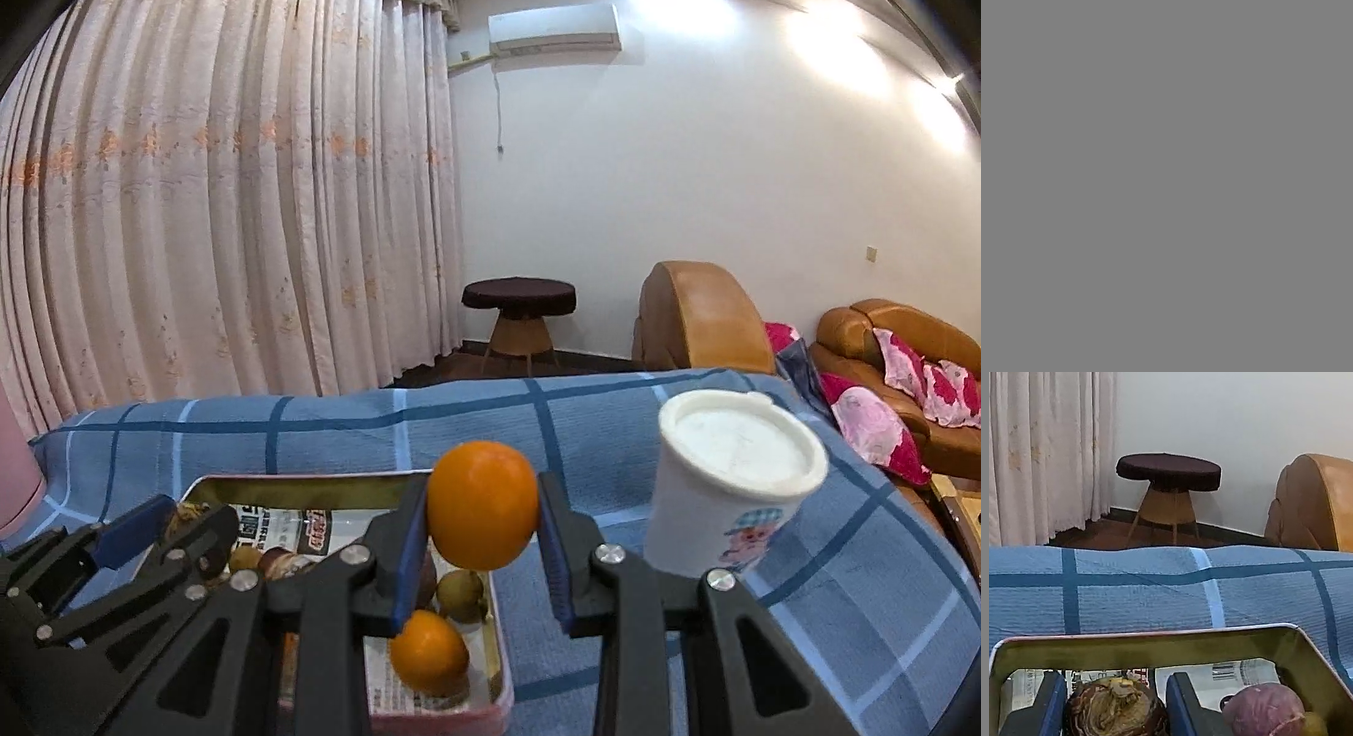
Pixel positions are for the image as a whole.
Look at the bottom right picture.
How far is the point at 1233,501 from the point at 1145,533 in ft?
2.50

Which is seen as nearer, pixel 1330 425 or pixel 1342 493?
pixel 1342 493

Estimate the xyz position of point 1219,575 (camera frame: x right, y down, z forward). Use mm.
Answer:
(38, 16, 265)

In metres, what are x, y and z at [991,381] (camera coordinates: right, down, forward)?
(-0.693, -0.741, 1.144)

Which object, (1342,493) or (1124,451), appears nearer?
(1342,493)

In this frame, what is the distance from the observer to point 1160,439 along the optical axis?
237.0 centimetres

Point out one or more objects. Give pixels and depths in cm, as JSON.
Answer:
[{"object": "stool", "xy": [1168, 483], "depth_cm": 192.1}, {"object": "dark brown mangosteen", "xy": [1117, 729], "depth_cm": 9.7}, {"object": "metal tin", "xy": [1338, 684], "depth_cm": 17.4}, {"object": "purple fruit", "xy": [1266, 720], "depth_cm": 14.5}]

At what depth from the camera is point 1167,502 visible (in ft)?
6.52

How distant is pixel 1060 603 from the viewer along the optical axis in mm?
225

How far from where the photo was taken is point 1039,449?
5.235 ft

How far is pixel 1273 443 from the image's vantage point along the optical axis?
7.327 ft

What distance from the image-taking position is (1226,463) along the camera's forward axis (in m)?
2.36

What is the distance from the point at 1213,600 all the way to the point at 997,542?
140.3 centimetres

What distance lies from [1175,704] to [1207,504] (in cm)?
246.3

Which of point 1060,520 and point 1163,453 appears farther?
point 1163,453

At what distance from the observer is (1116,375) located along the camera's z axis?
220.0 centimetres

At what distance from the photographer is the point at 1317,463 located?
122.8 centimetres

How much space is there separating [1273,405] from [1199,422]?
0.54m
